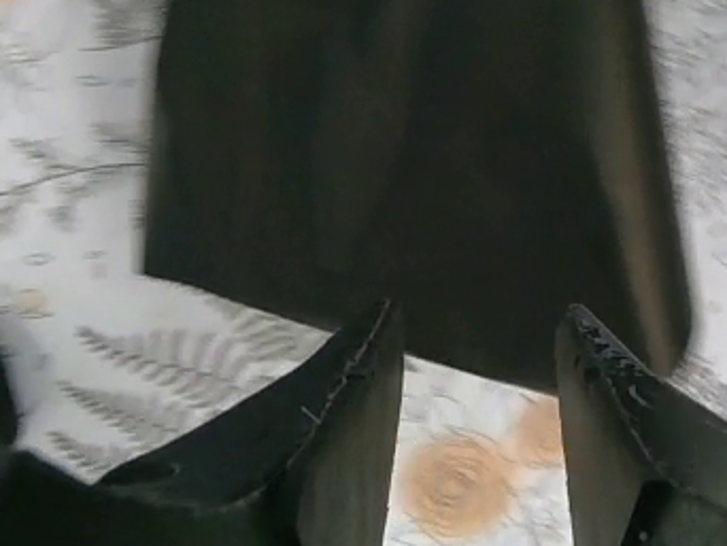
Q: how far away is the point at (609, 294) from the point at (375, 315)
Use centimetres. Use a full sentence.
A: The Euclidean distance from the point at (375, 315) to the point at (609, 294) measures 6.2 centimeters.
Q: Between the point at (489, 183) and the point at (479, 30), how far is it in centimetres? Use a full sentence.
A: The estimated distance from the point at (489, 183) to the point at (479, 30) is 3.6 centimeters.
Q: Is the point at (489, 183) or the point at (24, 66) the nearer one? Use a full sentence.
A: Out of the point at (489, 183) and the point at (24, 66), closest to the camera is the point at (489, 183).
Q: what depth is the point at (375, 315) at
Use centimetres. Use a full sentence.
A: The distance from the camera to the point at (375, 315) is 13.7 centimeters.
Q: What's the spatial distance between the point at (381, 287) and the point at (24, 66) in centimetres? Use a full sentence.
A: The distance from the point at (381, 287) to the point at (24, 66) is 15.5 centimeters.
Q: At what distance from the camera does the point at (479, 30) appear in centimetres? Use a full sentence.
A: From the look of it, the point at (479, 30) is 18.7 centimeters from the camera.
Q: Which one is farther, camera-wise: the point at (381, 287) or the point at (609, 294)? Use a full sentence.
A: From the camera's viewpoint, the farther of the point at (381, 287) and the point at (609, 294) is the point at (381, 287).
